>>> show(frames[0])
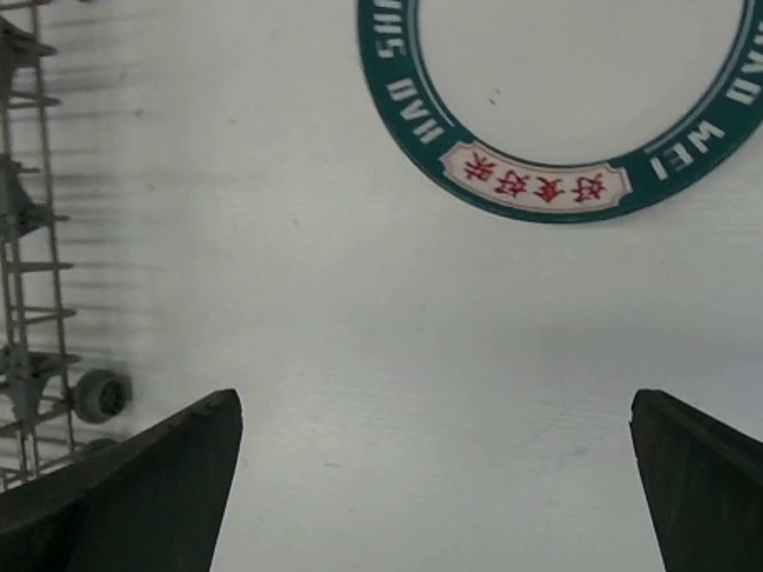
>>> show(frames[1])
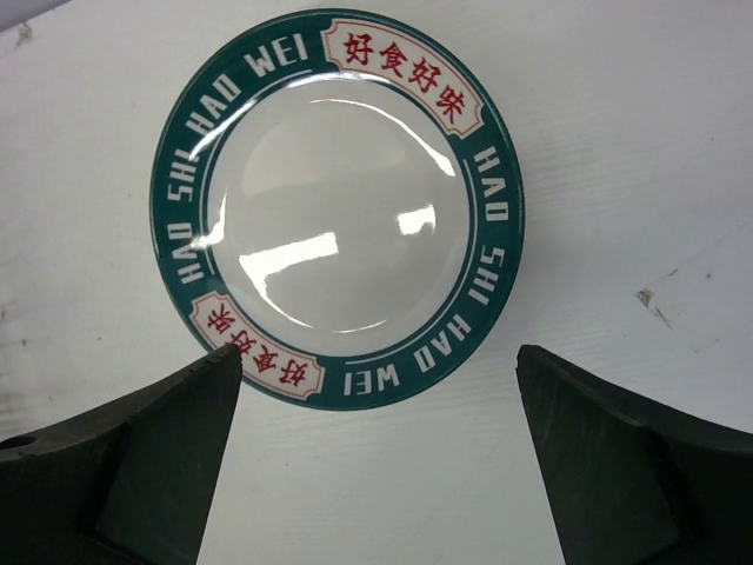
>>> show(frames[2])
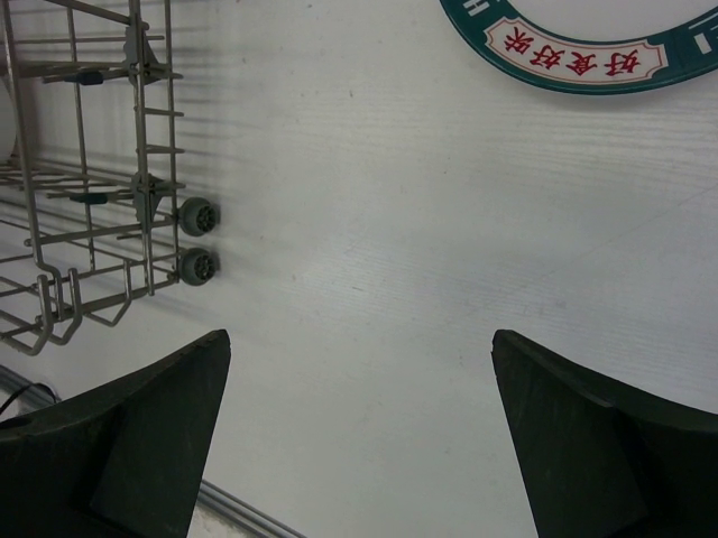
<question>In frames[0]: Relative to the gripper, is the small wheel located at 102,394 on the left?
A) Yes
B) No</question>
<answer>A</answer>
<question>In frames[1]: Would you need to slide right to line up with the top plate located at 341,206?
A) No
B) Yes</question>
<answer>A</answer>
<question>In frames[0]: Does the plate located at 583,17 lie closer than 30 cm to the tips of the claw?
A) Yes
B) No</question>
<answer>A</answer>
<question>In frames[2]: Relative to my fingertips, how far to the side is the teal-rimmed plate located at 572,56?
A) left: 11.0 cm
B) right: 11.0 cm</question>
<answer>B</answer>
